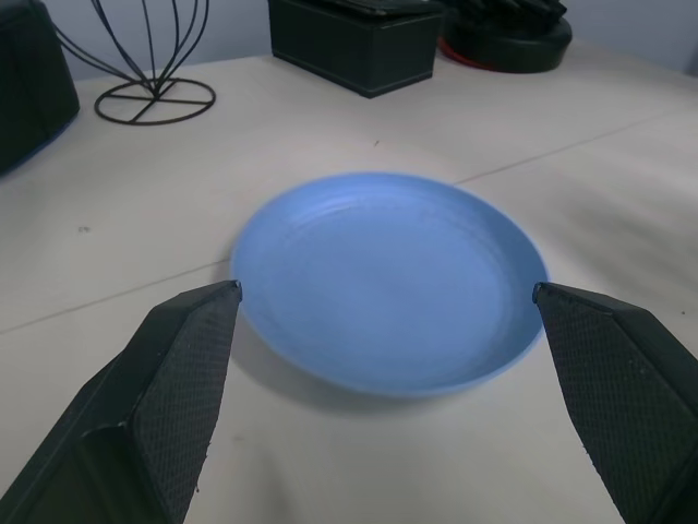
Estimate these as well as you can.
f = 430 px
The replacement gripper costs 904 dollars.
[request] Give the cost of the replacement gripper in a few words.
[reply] 904 dollars
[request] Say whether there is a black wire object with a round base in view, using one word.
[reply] Yes
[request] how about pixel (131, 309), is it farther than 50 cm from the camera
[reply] no
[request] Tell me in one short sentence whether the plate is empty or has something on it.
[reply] The plate is empty.
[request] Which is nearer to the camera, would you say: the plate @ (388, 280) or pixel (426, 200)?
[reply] the plate @ (388, 280)
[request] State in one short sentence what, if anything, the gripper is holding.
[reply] The gripper isn't holding anything.
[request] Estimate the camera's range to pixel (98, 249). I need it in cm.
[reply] 28.9 cm
